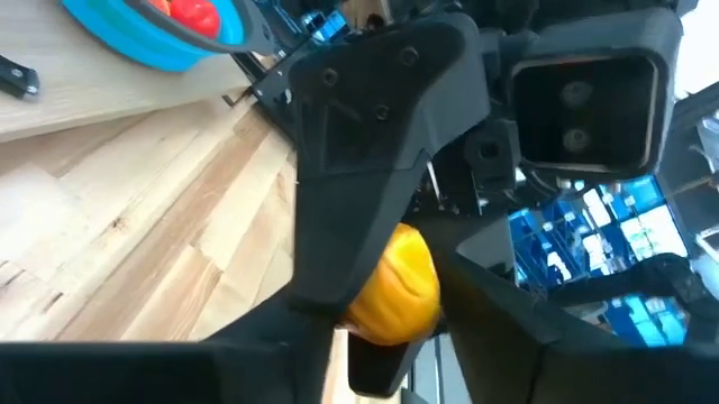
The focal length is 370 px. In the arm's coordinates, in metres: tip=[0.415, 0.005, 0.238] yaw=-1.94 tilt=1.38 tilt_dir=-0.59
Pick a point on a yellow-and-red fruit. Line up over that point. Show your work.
Yellow-and-red fruit: pixel (392, 279)
Spot straight below the gripper: below the picture
Offset right in the picture ~ -0.011 m
Offset up in the picture ~ -0.016 m (as if seen from straight overhead; perspective puts the point's pixel above the landing spot)
Picture right, in the arm's axes = (cos(yaw), sin(yaw)) = (cos(-1.94), sin(-1.94)) = (-0.361, -0.933)
Picture up, in the arm's axes = (-sin(yaw), cos(yaw)) = (0.933, -0.361)
Move = offset right * picture right + offset up * picture up = -0.011 * (-0.361, -0.933) + (-0.016) * (0.933, -0.361) = (-0.011, 0.016) m
New position = tip + move = (0.415, 0.005) + (-0.011, 0.016) = (0.404, 0.021) m
Distance to move = sqrt((-0.011)**2 + 0.016**2) = 0.019 m
Already lined up (within 0.02 m)? 0.019 < 0.02, so yes
